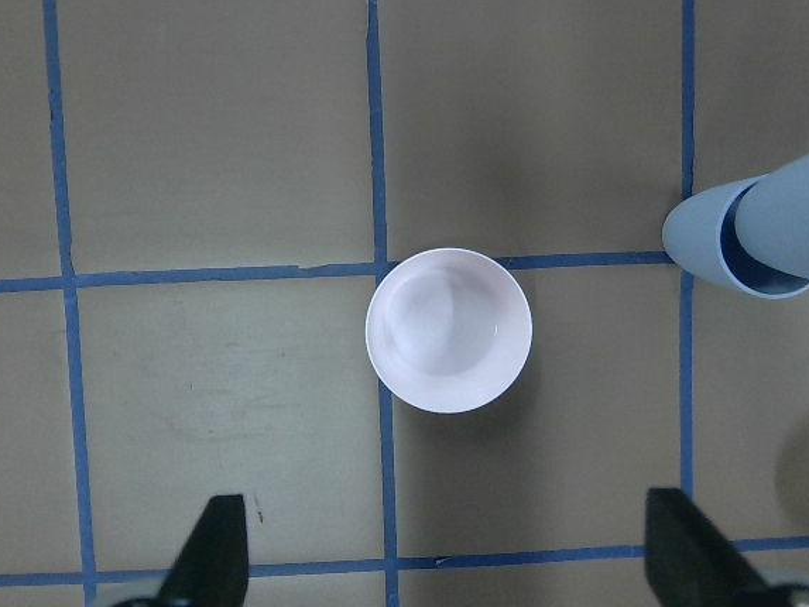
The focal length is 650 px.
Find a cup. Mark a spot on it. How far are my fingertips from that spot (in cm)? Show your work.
Where the fingertips would meet: pixel (441, 505), depth ≈ 16.0 cm
Cup: pixel (702, 243), depth ≈ 43.1 cm
Forward = object depth − fingertip depth = 43.1 − 16.0 = 27.1 cm
Right of the fingertips ≈ 19.3 cm
Down from the fingertips ≈ -7.5 cm
Distance = √(forward² + right² + down²) = √(27.1² + 19.3² + (-7.5)²) = 34.1 cm
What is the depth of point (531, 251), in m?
0.507
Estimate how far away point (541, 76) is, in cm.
49.7
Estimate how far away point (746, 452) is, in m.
0.523
